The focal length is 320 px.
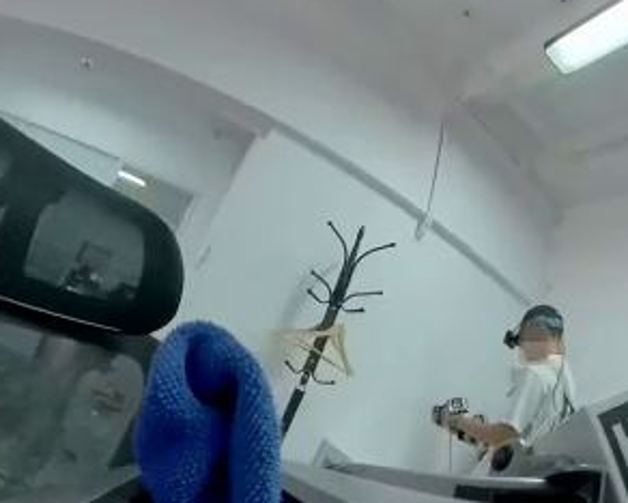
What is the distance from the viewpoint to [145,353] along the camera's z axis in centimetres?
35.8

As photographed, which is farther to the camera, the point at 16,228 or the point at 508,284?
the point at 508,284

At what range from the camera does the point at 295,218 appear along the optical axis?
1.709m

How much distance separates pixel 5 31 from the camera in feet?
4.110

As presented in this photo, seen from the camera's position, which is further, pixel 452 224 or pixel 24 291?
pixel 452 224

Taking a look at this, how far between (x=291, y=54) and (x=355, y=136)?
603 millimetres

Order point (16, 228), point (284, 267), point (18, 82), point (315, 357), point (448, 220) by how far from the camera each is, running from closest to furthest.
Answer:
point (16, 228)
point (315, 357)
point (284, 267)
point (448, 220)
point (18, 82)

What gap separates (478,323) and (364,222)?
1108 mm

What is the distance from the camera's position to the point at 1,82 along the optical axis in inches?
96.29

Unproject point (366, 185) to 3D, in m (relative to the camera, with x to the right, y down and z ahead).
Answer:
(0.306, -0.375, 1.951)

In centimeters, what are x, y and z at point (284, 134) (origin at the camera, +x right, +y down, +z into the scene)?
(-13.6, -63.7, 177.3)

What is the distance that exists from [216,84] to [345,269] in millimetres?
1141

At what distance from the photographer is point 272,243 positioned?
1627 millimetres

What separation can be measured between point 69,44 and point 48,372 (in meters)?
2.045

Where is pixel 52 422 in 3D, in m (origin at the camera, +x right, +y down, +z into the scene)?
(-0.251, 0.168, 0.221)

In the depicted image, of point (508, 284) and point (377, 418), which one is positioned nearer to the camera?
point (377, 418)

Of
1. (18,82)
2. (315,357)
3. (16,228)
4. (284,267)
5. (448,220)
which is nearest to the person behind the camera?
(16,228)

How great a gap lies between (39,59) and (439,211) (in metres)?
3.865

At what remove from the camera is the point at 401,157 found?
6.741ft

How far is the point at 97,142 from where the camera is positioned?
2995 millimetres

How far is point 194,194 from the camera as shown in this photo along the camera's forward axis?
3.430 metres

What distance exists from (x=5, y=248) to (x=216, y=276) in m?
1.299

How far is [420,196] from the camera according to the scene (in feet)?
6.798
